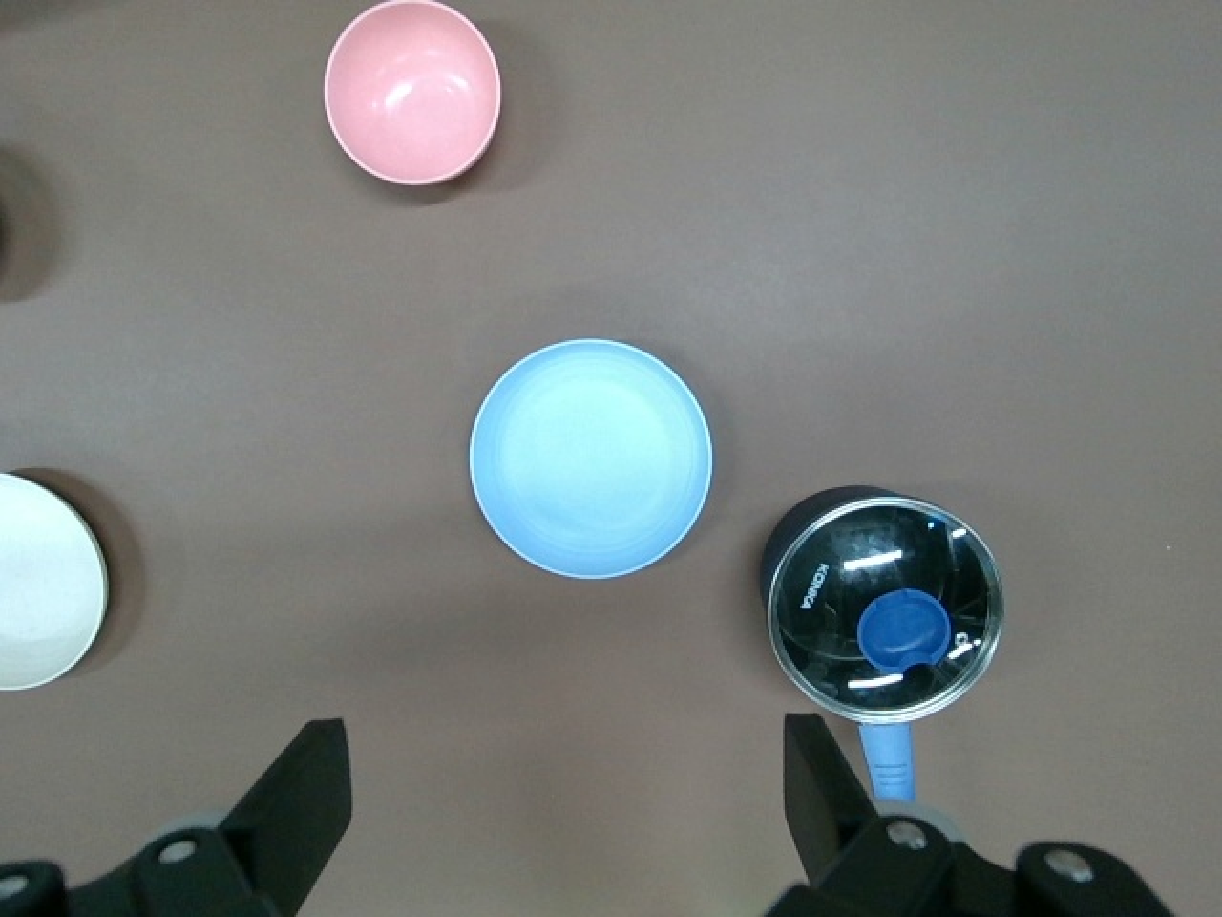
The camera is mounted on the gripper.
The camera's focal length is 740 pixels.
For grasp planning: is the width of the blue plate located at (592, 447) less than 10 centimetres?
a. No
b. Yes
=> a
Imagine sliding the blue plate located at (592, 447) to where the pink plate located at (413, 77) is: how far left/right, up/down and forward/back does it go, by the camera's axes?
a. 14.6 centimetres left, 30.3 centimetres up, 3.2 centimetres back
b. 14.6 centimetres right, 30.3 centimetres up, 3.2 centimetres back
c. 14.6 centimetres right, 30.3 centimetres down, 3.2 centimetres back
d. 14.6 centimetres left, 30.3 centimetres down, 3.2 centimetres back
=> a
